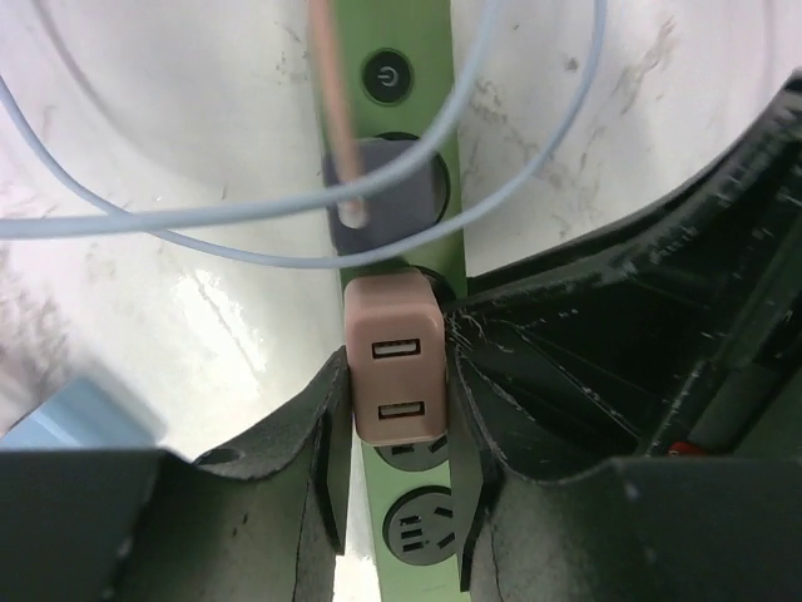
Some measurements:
nearer to lens (the socket strip at pixel x=424, y=36 / the tan charger at pixel x=395, y=364): tan charger
the tan charger at pixel x=395, y=364 est. width (centimetres): 2.5
the tan charger at pixel x=395, y=364 measured length (centimetres): 5.0
